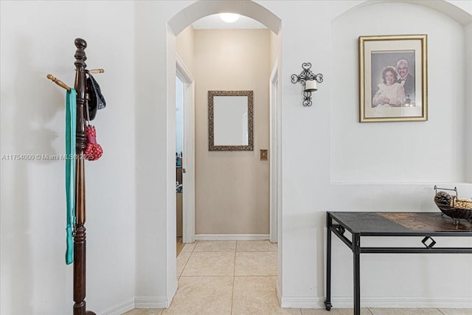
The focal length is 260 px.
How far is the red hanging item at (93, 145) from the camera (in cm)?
149.8
